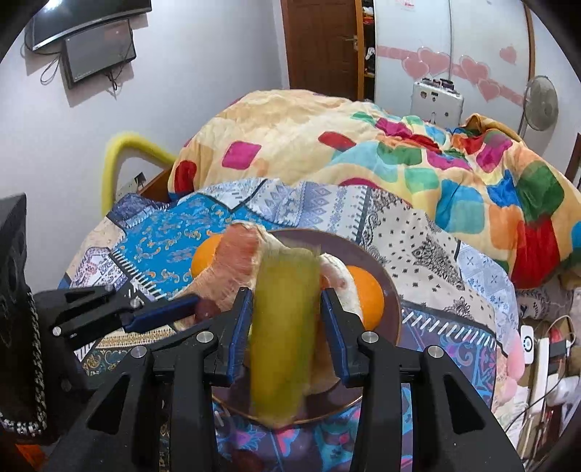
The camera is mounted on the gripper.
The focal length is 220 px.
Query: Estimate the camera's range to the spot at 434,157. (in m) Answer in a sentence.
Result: The spot at 434,157 sits 0.451 m from the camera.
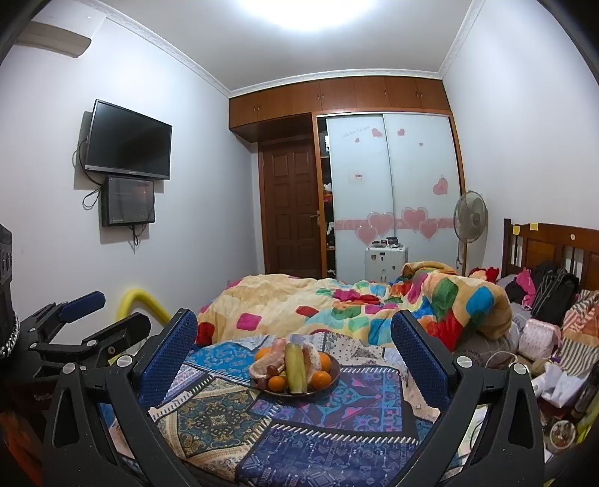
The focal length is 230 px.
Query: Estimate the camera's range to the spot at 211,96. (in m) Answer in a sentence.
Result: The spot at 211,96 sits 2.010 m from the camera.
